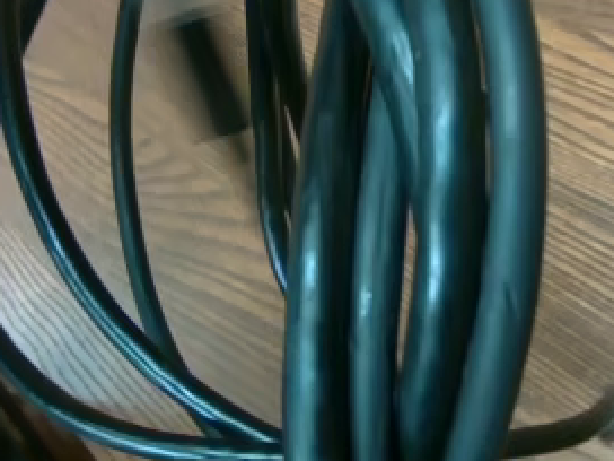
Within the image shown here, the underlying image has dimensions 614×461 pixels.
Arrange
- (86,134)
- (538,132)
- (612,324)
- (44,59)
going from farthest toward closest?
(44,59)
(86,134)
(612,324)
(538,132)

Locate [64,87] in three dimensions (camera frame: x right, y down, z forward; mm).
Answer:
(-187, -111, 614)

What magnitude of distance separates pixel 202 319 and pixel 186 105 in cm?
15.6

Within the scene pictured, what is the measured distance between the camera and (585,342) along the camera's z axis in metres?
0.30

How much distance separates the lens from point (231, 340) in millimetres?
423

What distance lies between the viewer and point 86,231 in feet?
1.76

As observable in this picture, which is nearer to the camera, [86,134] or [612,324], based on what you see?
[612,324]

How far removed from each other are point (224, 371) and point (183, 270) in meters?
0.08

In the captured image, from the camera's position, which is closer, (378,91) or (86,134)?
(378,91)

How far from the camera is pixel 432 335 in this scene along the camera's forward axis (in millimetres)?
59

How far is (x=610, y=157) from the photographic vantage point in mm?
319

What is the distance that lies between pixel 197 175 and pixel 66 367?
15.6 cm

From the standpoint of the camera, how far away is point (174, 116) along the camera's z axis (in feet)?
1.70

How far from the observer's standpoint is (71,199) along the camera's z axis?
0.56 metres

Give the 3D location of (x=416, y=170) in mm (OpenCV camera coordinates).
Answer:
(9, -5, 61)

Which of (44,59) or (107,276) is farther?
(44,59)

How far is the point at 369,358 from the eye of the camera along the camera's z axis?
2.40 inches

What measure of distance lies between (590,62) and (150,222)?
0.29m

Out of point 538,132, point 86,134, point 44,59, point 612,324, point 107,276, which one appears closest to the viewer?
point 538,132

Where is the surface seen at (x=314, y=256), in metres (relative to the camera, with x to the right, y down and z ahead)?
(0.001, 0.002, 0.063)

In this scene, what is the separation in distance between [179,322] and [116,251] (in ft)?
0.28

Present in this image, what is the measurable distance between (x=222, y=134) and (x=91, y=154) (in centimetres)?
13.1

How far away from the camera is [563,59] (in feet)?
1.15
